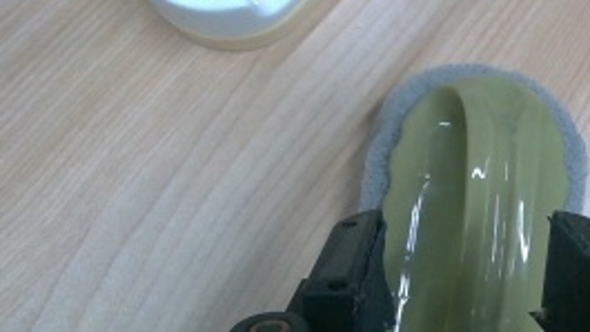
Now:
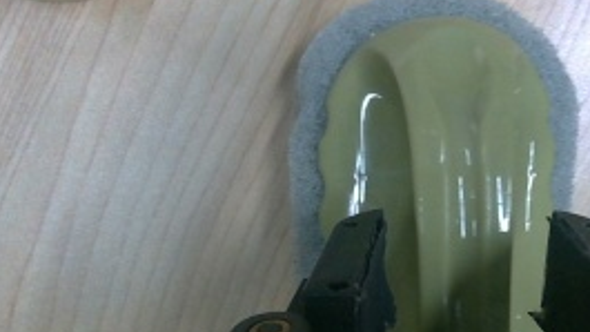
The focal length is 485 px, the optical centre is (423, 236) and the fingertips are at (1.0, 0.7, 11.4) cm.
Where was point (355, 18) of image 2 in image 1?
[428, 76]
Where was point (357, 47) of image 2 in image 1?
[430, 90]
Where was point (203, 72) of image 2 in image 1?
[309, 108]
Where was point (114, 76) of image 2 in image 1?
[245, 101]
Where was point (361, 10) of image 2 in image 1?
[434, 71]
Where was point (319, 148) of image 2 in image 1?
[391, 155]
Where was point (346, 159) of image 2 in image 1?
[411, 163]
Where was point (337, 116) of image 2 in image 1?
[408, 133]
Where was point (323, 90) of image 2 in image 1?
[400, 117]
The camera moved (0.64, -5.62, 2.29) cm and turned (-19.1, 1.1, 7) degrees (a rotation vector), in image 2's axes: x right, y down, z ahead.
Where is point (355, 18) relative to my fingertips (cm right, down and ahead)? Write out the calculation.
In image 1: (428, 76)
Lens distortion: small
Without the rotation = (428, 76) rotated by (19.1, -1.1, -7) degrees = (384, -133)
Disparity in y = -133 - 18 = -151 px
Pixels from centre = -133 - 236 = -369 px
Depth = (focal length * move down - pixels from centre * move ahead) / disparity = (485 * (-5.62) - (-369) * 2.29) / (-151) = (-2725.7 - (-845.01)) / (-151) = -1880.69 / (-151) = 12.5 cm
Right of the camera = (x - centre x) * depth / focal length = (355 - 423) * 12.5 / 485 = -1.8 cm
Down from the camera = (y - centre y) * depth / focal length = (18 - 236) * 12.5 / 485 = -5.6 cm
From the fingertips = (right, down, depth) - fingertips = (-1.8, -5.6, 12.5) - (1.0, 0.7, 11.4) = (-2.8, -6.3, 1.1) cm
Between the fingers? no
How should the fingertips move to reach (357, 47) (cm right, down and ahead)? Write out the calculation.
In image 1: (430, 90)
Lens distortion: small
Without the rotation = (430, 90) rotated by (19.1, -1.1, -7) degrees = (389, -113)
Disparity in y = -113 - 47 = -160 px
Pixels from centre = -113 - 236 = -349 px
Depth = (focal length * move down - pixels from centre * move ahead) / disparity = (485 * (-5.62) - (-349) * 2.29) / (-160) = (-2725.7 - (-799.21)) / (-160) = -1926.49 / (-160) = 12.0 cm
Right of the camera = (x - centre x) * depth / focal length = (357 - 423) * 12.0 / 485 = -1.6 cm
Down from the camera = (y - centre y) * depth / focal length = (47 - 236) * 12.0 / 485 = -4.7 cm
From the fingertips = (right, down, depth) - fingertips = (-1.6, -4.7, 12.0) - (1.0, 0.7, 11.4) = (-2.6, -5.4, 0.6) cm
Between the fingers? no
